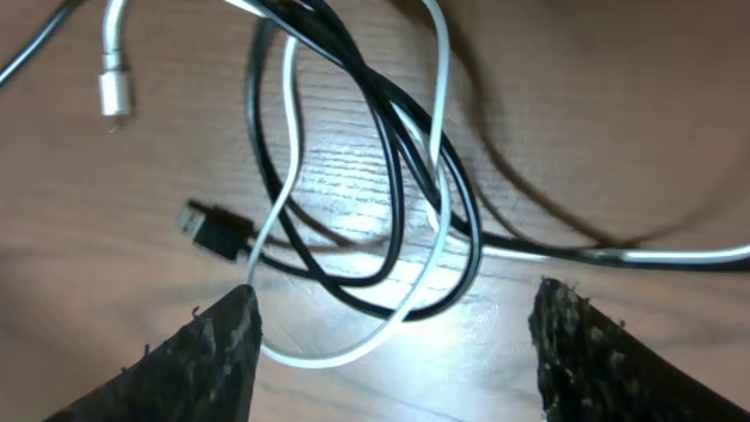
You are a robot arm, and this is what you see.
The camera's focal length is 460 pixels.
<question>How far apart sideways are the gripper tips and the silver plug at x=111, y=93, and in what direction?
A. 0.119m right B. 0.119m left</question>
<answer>B. 0.119m left</answer>
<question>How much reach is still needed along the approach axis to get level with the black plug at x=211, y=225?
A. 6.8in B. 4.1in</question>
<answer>B. 4.1in</answer>
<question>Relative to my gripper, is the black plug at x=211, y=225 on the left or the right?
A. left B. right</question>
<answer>A. left</answer>
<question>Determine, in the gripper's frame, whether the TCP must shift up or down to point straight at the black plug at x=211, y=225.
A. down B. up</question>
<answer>A. down</answer>
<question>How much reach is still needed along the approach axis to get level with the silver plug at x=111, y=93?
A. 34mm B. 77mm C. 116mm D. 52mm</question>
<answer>C. 116mm</answer>
